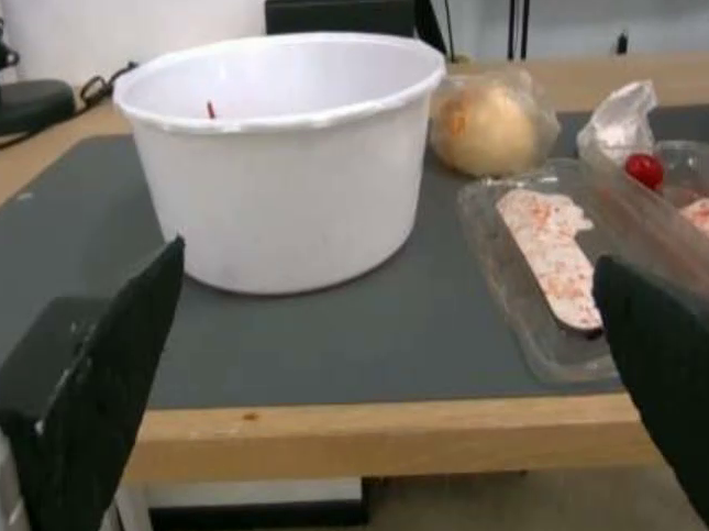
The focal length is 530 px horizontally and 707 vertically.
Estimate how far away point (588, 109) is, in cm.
61.0
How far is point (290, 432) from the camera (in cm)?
26.9
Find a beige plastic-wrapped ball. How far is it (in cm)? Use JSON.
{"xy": [484, 136], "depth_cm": 45.3}
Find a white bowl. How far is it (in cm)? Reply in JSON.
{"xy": [289, 191], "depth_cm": 31.0}
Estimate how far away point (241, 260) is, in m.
0.33
